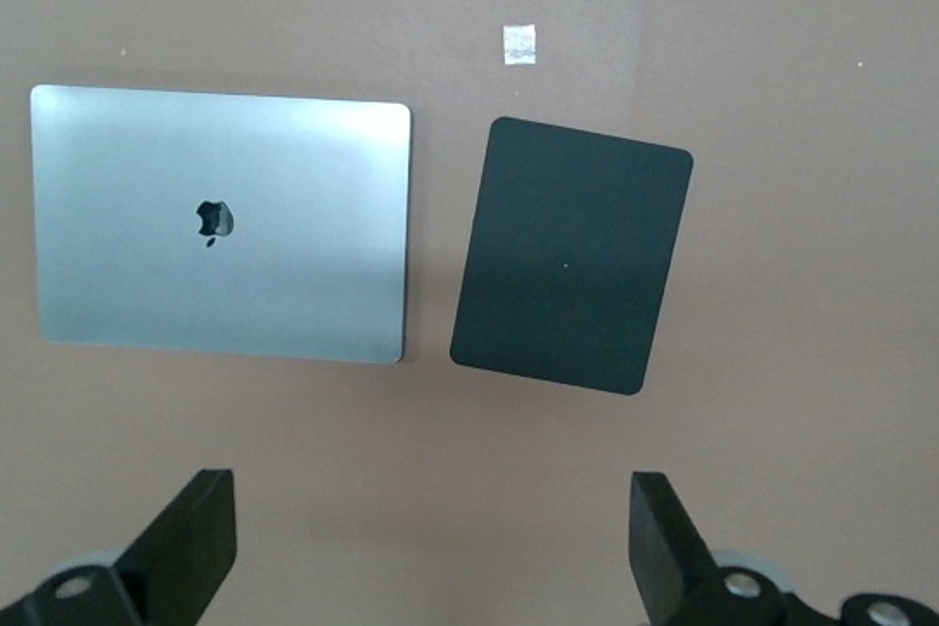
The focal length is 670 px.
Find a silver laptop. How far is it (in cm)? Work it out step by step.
Location: (211, 222)
Opposite edges: (35, 214), (405, 233)
Span in pixels = sqrt((405 - 35)**2 + (233 - 214)**2) = 370 px
Actual span ~ 29.8 cm
Depth = focal length * actual span / span in pixels = 670 * 29.8 / 370 = 54.0 cm
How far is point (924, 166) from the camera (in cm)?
52.6
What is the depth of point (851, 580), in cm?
57.8
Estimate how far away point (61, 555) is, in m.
0.59
